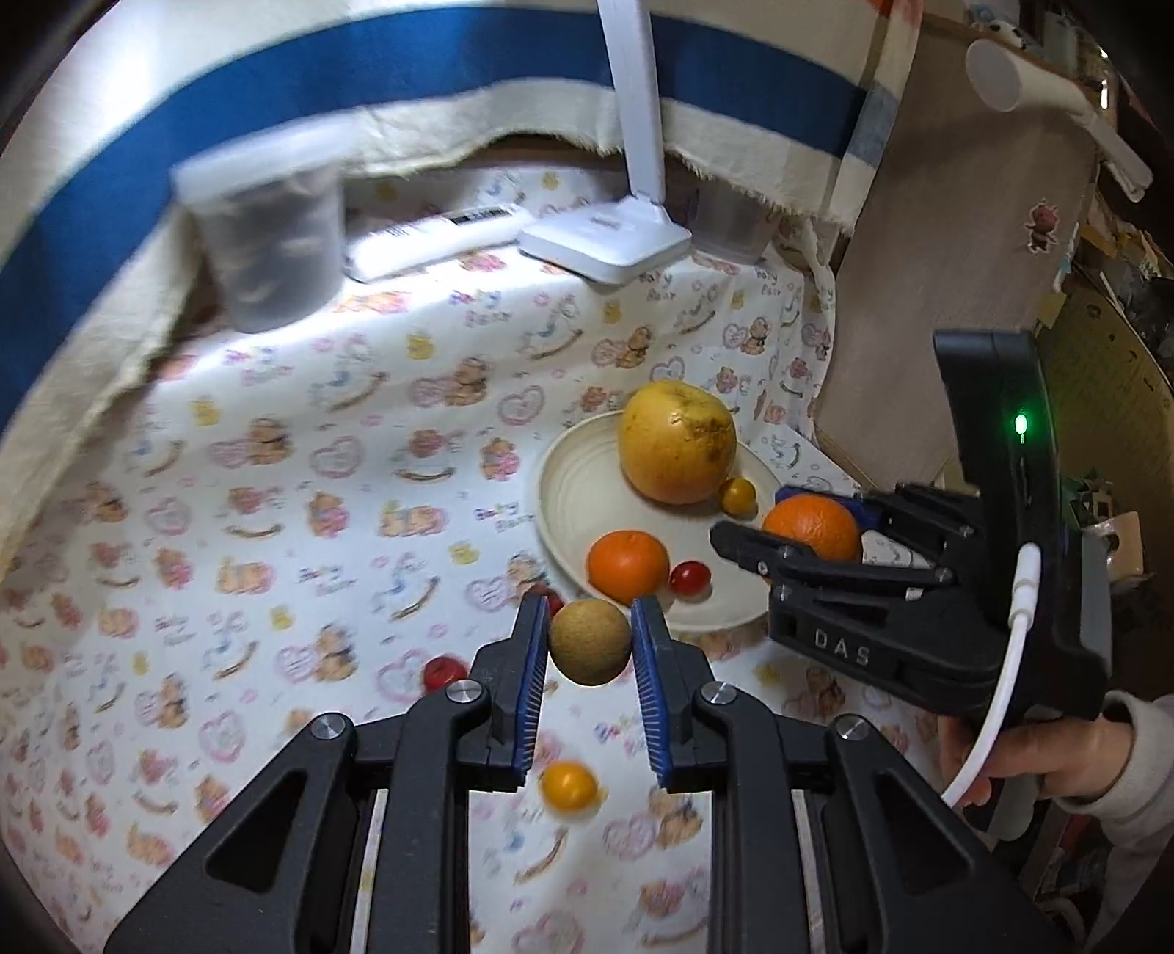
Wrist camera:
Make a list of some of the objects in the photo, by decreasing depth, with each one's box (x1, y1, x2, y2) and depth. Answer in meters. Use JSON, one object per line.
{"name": "cream plate", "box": [536, 412, 779, 633], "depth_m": 0.326}
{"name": "clear plastic container", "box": [688, 179, 779, 265], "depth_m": 0.317}
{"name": "yellow grapefruit", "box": [618, 381, 737, 506], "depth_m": 0.286}
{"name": "red cherry tomato", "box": [669, 561, 712, 598], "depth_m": 0.270}
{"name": "white plastic device", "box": [518, 0, 691, 285], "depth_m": 0.258}
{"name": "white plastic device", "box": [345, 204, 535, 283], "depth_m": 0.228}
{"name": "red cherry tomato", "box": [423, 655, 468, 692], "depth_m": 0.212}
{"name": "yellow cherry tomato", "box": [540, 762, 599, 812], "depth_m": 0.179}
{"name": "clear plastic container", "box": [172, 116, 354, 332], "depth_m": 0.140}

